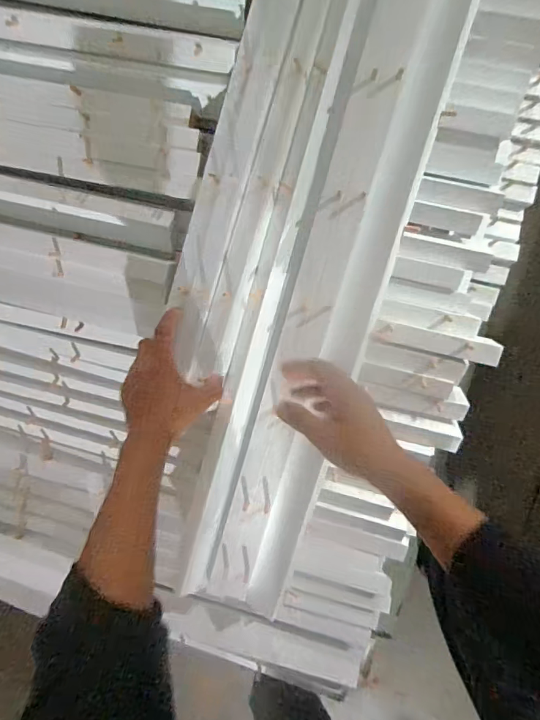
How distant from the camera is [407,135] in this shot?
1.515 ft

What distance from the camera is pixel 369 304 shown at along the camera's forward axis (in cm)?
50.5

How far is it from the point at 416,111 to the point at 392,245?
138 millimetres

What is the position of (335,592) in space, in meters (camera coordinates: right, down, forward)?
(0.088, 0.316, 0.616)

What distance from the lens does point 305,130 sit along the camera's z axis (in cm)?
47.8

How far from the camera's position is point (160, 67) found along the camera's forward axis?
0.483 metres

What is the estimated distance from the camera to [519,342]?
99.8 cm

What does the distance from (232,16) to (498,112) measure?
327 millimetres

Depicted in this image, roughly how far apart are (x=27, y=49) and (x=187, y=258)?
0.307m

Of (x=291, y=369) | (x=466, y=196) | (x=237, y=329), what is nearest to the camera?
(x=291, y=369)

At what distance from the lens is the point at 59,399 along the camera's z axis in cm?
60.4

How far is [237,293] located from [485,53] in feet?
1.359

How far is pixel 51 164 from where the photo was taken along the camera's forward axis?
1.641 feet

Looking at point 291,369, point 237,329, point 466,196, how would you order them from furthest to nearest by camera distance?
point 466,196 → point 237,329 → point 291,369

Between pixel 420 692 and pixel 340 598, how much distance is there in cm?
63.3

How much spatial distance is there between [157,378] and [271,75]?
345 mm

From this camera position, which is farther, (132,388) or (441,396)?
(441,396)

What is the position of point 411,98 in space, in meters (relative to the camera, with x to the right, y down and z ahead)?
(0.148, -0.274, 0.454)

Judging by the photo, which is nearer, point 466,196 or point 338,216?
point 338,216

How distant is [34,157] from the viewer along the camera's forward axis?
50.1 centimetres

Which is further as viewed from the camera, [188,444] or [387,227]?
[188,444]

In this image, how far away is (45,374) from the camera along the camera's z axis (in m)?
0.600

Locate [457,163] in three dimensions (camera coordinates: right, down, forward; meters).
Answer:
(0.238, -0.250, 0.557)
